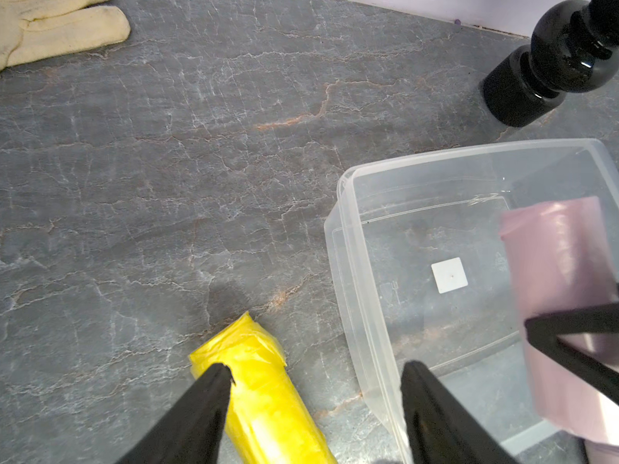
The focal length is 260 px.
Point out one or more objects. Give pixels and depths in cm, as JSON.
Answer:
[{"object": "yellow plastic roll", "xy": [267, 401], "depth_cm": 18.2}]

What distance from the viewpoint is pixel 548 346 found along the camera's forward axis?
0.135 m

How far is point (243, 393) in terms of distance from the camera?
0.582 ft

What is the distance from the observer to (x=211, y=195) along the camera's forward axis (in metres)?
0.249

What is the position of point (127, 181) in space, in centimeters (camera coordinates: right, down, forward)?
(-16.3, -4.2, 23.3)

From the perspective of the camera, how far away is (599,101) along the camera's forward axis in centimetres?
44.4

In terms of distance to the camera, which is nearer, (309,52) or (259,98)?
(259,98)

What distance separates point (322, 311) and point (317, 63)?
0.270 m

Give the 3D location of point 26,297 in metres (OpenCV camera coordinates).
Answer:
(-0.215, 0.046, 0.199)

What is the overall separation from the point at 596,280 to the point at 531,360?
0.183ft

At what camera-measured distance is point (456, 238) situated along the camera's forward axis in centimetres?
30.4

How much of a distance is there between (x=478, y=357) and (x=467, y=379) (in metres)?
0.026

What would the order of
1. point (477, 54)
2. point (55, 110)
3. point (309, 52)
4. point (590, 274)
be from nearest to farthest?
point (590, 274)
point (55, 110)
point (309, 52)
point (477, 54)

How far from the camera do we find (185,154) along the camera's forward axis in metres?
0.251

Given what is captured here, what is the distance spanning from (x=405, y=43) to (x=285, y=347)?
0.396m

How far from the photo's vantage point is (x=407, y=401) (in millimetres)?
93

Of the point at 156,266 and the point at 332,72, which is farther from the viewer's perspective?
the point at 332,72

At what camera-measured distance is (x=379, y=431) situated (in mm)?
237
